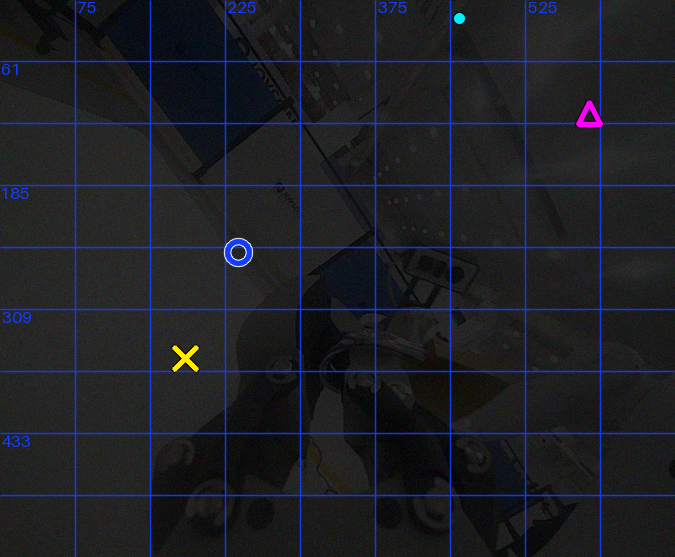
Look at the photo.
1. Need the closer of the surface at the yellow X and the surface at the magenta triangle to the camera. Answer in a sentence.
I'd say the surface at the yellow X.
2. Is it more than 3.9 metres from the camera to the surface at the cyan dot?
yes
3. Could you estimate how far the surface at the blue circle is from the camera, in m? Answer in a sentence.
The depth is 2.94 metres.
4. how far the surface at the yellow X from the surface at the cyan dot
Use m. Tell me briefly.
Straight line: 6.53 metres.
